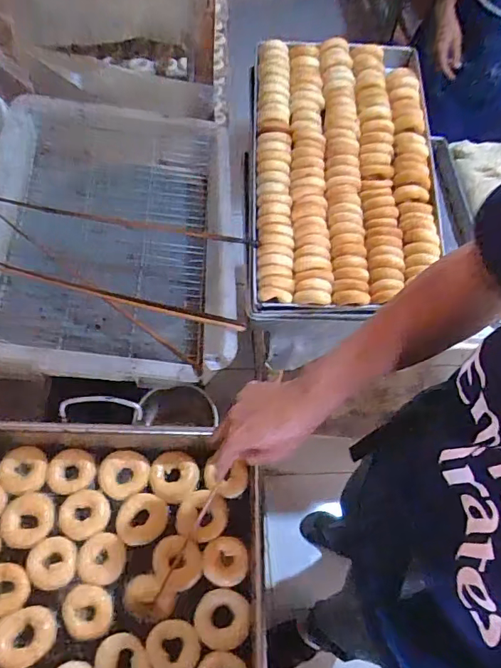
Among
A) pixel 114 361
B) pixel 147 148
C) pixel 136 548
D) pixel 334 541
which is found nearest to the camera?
pixel 136 548

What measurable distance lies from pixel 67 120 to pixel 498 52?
1094 mm

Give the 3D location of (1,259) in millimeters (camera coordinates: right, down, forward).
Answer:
(-478, -142, 914)

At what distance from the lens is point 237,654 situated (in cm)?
62.9

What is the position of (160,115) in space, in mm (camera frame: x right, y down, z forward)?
(-212, -509, 1159)

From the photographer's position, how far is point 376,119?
43.22 inches

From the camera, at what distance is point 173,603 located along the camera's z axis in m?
0.661

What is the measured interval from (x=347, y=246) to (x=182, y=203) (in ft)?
1.386

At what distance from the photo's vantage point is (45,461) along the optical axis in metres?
0.748

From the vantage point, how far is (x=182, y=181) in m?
1.168

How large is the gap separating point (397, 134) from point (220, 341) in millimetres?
587

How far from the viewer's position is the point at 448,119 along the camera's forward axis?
1389 mm

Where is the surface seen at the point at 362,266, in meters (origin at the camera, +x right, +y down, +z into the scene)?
(0.217, -0.130, 0.961)

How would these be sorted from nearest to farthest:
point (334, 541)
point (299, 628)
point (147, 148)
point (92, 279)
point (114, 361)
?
point (114, 361)
point (92, 279)
point (147, 148)
point (299, 628)
point (334, 541)

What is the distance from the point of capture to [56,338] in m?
0.901

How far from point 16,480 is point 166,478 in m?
0.240

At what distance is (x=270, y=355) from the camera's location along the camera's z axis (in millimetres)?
1073

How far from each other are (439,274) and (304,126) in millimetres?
682

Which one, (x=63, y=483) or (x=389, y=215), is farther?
(x=389, y=215)

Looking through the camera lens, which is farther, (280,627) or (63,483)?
(280,627)

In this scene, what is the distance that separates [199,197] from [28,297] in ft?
1.532

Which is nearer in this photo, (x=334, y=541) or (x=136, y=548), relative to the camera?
(x=136, y=548)

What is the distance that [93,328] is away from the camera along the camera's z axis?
934 millimetres
